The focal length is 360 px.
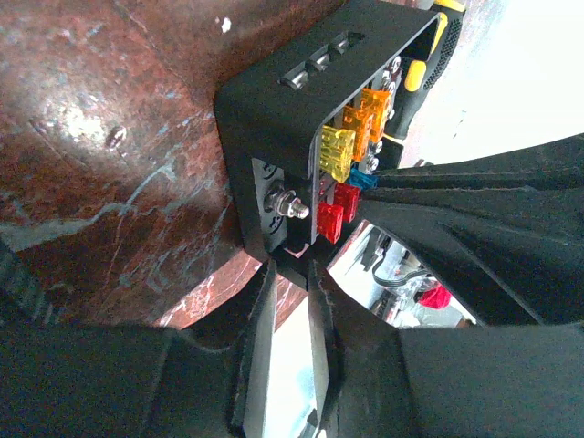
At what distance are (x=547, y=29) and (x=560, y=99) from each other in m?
0.109

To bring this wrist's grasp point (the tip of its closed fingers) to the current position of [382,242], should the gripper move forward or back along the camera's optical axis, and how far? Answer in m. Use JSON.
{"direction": "forward", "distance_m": 0.257}

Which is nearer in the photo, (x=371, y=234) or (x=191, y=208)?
(x=191, y=208)

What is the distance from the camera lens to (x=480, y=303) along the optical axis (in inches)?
5.33

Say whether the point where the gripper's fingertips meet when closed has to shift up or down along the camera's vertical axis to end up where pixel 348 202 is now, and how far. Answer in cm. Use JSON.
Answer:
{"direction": "up", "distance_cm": 2.5}

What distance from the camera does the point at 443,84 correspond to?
362 millimetres

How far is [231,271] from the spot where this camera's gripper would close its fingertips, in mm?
22

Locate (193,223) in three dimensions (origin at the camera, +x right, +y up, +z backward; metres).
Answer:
(-0.033, -0.001, -0.117)

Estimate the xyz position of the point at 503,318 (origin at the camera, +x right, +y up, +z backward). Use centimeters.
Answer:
(7.8, -3.6, -13.1)

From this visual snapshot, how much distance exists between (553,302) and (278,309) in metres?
0.159

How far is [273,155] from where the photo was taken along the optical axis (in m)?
0.097

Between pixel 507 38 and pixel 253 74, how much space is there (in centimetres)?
60.2

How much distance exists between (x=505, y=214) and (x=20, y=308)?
0.119 metres

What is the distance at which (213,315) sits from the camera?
8.8 cm

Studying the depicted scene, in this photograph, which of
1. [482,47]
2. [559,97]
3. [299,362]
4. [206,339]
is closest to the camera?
[206,339]

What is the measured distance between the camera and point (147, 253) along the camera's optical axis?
105 millimetres

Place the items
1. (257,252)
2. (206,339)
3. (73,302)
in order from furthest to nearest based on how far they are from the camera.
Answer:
(257,252), (73,302), (206,339)

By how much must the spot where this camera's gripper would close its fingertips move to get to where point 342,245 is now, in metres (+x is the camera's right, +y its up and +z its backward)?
(0.029, 0.006, -0.011)

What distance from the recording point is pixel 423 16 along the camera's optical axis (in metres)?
0.123

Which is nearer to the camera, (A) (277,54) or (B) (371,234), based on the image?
(A) (277,54)

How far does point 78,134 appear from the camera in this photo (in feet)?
0.235

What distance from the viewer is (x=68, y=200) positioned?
0.076 metres

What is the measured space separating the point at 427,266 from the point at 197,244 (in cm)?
9.2

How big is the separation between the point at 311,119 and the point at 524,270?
0.281 feet

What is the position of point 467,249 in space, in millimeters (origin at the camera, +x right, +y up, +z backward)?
(60, -10, -122)

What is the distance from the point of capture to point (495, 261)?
119 mm
